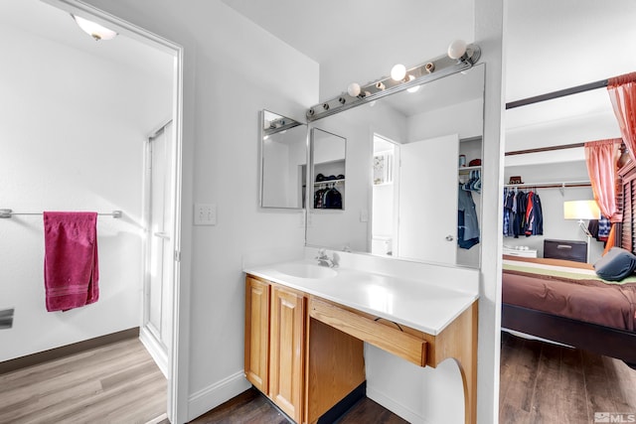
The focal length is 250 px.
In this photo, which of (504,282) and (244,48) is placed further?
(504,282)

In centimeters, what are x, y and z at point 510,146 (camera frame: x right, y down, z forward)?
(309, -105, 395)

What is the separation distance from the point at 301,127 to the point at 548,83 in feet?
7.93

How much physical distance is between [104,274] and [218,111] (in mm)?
1829

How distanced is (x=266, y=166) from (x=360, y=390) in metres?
1.65

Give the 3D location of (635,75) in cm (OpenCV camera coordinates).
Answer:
(189, -81, 146)

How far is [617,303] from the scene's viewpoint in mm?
1799

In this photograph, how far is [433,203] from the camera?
1477 millimetres

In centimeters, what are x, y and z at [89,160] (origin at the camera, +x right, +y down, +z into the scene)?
(-194, -44, 209)

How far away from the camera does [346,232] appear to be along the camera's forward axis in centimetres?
187

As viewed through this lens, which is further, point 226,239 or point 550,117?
point 550,117

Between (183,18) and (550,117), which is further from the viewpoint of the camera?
(550,117)

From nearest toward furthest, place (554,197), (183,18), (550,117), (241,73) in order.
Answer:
(183,18), (241,73), (550,117), (554,197)

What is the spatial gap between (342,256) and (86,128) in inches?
93.3

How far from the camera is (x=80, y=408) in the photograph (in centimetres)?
147

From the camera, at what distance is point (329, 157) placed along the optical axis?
1.98 meters

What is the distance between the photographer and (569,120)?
329cm

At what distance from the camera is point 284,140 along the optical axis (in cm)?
191

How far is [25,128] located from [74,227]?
2.56 ft

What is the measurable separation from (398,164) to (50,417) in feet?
8.33

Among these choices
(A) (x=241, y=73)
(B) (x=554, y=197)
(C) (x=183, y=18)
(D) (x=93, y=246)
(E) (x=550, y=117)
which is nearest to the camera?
(C) (x=183, y=18)

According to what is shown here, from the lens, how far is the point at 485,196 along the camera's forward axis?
3.82 ft

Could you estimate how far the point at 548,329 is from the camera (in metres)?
2.03
